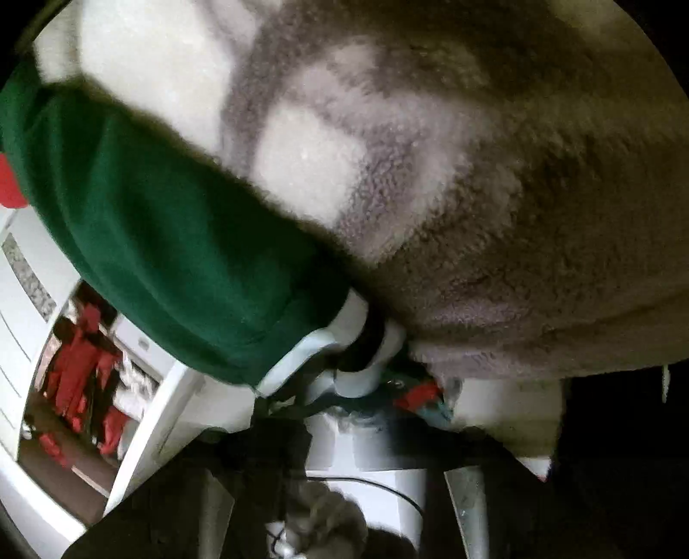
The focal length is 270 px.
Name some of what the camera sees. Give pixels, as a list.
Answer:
- cuff (358, 340)

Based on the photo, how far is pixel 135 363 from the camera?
1.29m

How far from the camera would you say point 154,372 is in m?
1.35

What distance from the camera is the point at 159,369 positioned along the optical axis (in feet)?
4.50

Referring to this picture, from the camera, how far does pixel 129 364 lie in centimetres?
127.6

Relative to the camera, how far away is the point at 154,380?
135.8cm

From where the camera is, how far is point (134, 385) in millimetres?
1284
